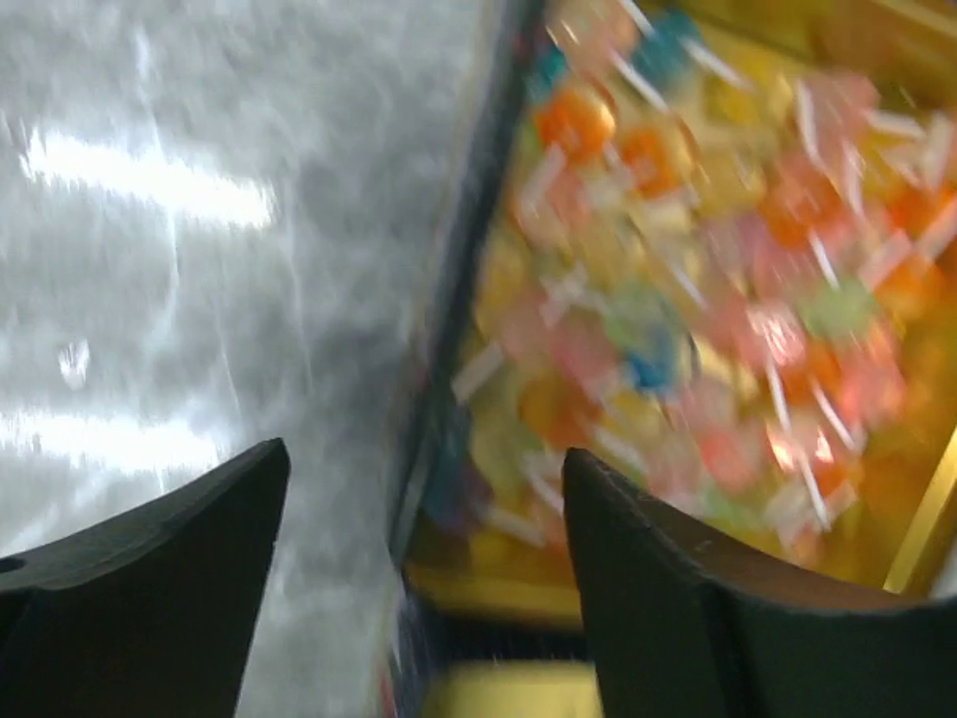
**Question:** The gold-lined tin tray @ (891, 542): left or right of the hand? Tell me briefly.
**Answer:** Right, as far as I can tell.

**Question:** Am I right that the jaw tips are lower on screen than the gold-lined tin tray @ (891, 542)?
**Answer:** No.

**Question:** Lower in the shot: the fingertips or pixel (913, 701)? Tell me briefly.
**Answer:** In the shot, pixel (913, 701) appears lower than the fingertips.

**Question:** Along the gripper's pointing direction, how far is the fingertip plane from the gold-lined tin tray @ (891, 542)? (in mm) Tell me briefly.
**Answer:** 12 mm forward.

